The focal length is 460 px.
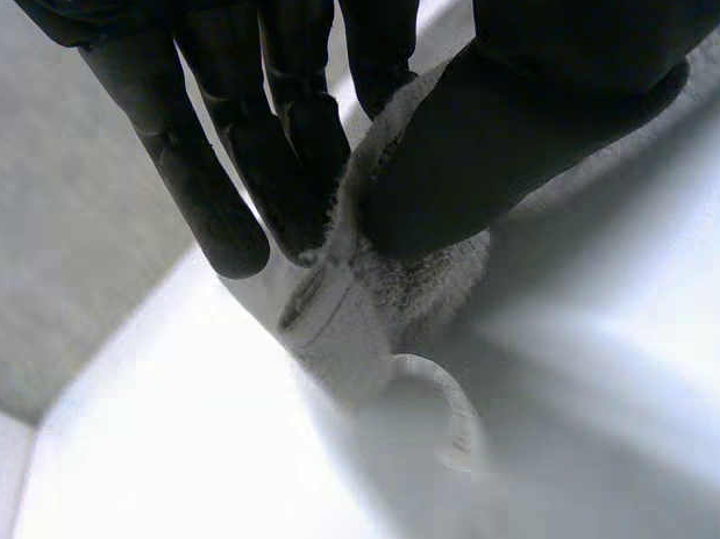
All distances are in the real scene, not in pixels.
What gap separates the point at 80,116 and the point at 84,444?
372 mm

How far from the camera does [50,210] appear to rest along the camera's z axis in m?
0.54

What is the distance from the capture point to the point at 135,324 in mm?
572

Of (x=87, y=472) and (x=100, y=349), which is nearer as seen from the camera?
(x=87, y=472)

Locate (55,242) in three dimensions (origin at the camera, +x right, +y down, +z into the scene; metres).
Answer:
(-0.369, -0.033, 0.549)

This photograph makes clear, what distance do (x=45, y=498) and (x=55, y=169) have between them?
359 millimetres

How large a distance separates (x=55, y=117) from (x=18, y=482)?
0.40 meters

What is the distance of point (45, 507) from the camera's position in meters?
0.40

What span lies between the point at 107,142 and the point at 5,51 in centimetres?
12.8

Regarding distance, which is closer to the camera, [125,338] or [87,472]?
[87,472]

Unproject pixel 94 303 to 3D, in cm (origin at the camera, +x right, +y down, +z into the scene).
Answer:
(-34.0, 4.4, 58.2)

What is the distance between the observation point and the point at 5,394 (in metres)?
0.55

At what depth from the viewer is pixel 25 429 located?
54.2 cm

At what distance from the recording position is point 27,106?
1.683ft

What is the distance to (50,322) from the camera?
1.842 feet

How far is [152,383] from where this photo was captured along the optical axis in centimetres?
44.2

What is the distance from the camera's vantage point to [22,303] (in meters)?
0.54

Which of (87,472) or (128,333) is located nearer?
(87,472)

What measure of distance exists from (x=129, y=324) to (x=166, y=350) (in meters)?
0.15

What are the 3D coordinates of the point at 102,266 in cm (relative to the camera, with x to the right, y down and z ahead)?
(-32.8, -0.4, 57.9)

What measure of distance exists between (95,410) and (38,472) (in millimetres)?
78
